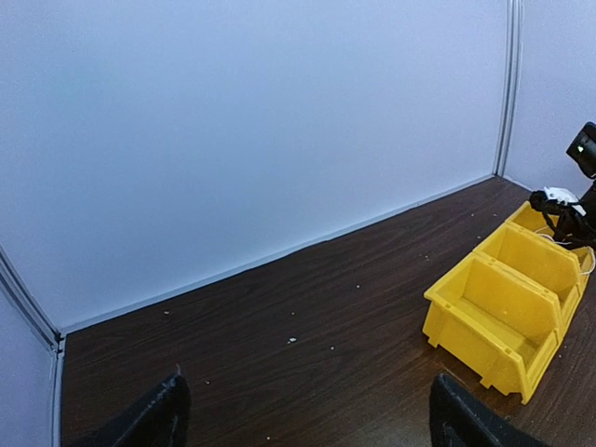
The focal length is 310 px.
(1) camera to pixel x=79, y=254 distance pls
Reply in plain English.
Solution: 0.412 m.
(2) Which sits further from the lens, pixel x=288, y=302 or pixel x=152, y=131? Reply in plain English.
Solution: Pixel x=288, y=302, by depth.
(3) Need to know how much deeper pixel x=78, y=332 is than pixel x=550, y=411. Reply in plain English.
Solution: My estimate is 0.166 m.
(4) Estimate the camera's range to pixel x=182, y=194. Reply in plain English.
Solution: Looks like 0.456 m.
(5) Let me know the depth of pixel x=131, y=279. Reply in plain English.
Solution: 0.477 m or so.
